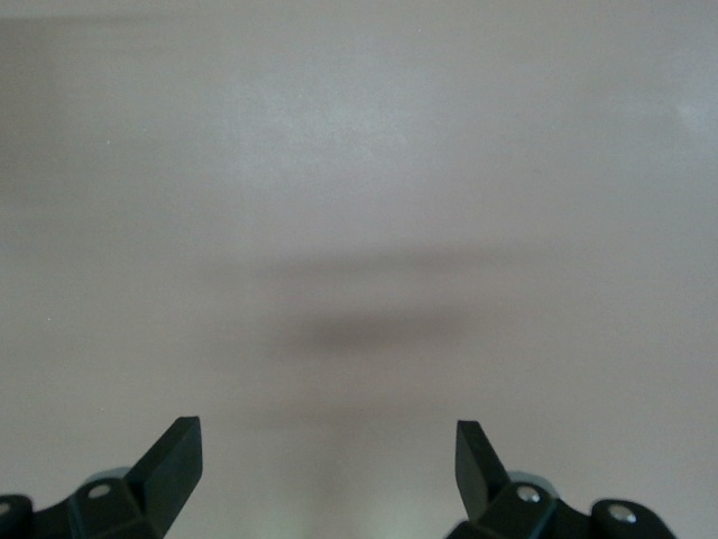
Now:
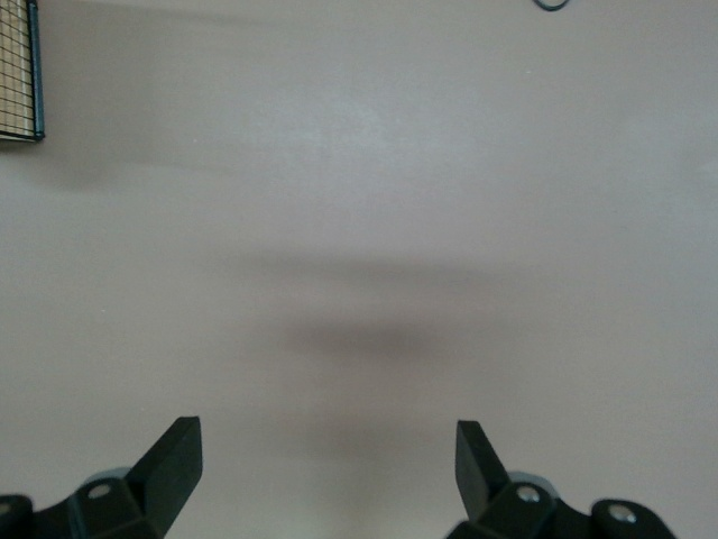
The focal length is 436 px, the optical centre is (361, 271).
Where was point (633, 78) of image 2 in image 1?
[519, 25]
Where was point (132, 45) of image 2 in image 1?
[30, 59]
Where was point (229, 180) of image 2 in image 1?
[146, 178]
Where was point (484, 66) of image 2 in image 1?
[373, 34]
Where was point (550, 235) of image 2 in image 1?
[464, 189]
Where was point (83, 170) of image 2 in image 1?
[4, 187]
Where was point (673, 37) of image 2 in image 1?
out of view
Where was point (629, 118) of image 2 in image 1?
[523, 65]
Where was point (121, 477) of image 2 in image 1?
on the gripper
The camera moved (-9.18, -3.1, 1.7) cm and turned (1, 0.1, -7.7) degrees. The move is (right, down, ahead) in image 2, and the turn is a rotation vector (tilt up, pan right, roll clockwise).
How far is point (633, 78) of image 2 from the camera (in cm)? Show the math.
In image 1: (519, 25)
Lens distortion: small
Without the rotation = (519, 25) rotated by (-1, -0.1, 7.7) degrees = (547, 58)
Shift in x = 547 - 633 = -86 px
Pixels from centre = 547 - 361 = 186 px
Depth = (focal length · move right - pixels from centre · move ahead) / shift = (436 · (-9.18) - 186 · 1.7) / (-86) = (-4002.48 - 316.2) / (-86) = -4318.68 / (-86) = 50.2 cm
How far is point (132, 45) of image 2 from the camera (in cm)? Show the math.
In image 1: (30, 59)
Lens distortion: small
Without the rotation = (30, 59) rotated by (-1, -0.1, 7.7) degrees = (62, 26)
Shift in x = 62 - 132 = -70 px
Pixels from centre = 62 - 361 = -299 px
Depth = (focal length · move right - pixels from centre · move ahead) / shift = (436 · (-9.18) - (-299) · 1.7) / (-70) = (-4002.48 - (-508.3)) / (-70) = -3494.18 / (-70) = 49.9 cm
